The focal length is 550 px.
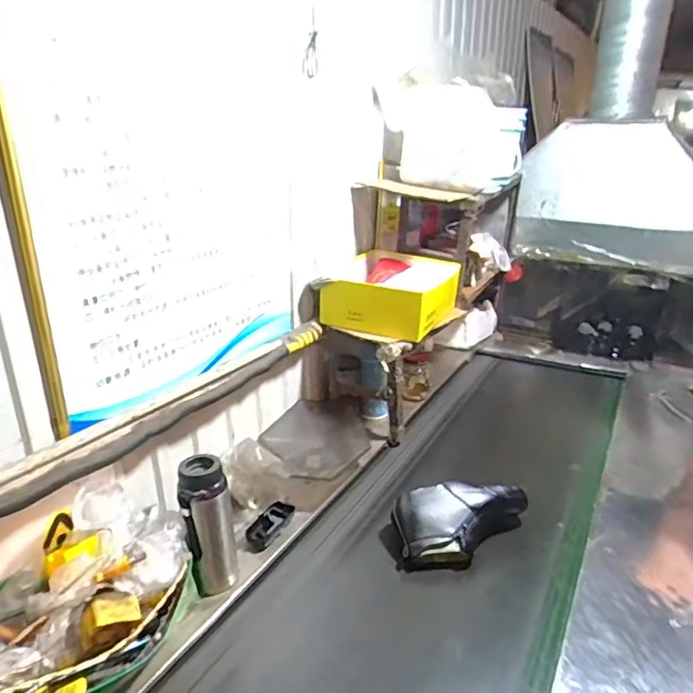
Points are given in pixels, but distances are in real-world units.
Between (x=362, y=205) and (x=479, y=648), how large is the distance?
1.146 metres

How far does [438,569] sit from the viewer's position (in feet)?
3.542

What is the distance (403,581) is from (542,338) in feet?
4.469

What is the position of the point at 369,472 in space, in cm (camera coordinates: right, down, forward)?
(6.0, 32.8, 142.7)

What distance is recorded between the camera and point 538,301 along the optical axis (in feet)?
6.758

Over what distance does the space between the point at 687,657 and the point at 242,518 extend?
838 mm

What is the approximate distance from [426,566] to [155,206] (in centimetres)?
83.7

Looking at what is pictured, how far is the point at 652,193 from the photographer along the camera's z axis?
5.984 ft

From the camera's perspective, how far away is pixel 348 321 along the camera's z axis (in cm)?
140.5

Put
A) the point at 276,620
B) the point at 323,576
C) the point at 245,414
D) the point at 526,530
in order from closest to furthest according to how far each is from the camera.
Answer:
the point at 276,620 → the point at 323,576 → the point at 526,530 → the point at 245,414

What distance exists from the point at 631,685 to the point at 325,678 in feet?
1.488

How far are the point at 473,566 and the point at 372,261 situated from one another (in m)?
0.906

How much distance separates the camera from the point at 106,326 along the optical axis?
2.936 feet

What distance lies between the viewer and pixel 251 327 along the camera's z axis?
1251mm

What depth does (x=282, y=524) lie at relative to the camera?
1.155 meters

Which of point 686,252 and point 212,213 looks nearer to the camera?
point 212,213

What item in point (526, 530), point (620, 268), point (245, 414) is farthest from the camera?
point (620, 268)

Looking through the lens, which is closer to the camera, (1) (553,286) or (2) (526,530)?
(2) (526,530)

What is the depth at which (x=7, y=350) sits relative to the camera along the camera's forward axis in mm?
769

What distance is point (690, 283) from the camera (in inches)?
68.28

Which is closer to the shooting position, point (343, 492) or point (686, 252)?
point (343, 492)

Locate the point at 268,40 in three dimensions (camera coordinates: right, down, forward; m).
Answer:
(-0.156, -0.609, 1.089)

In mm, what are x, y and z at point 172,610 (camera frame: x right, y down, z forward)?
(-265, 402, 834)
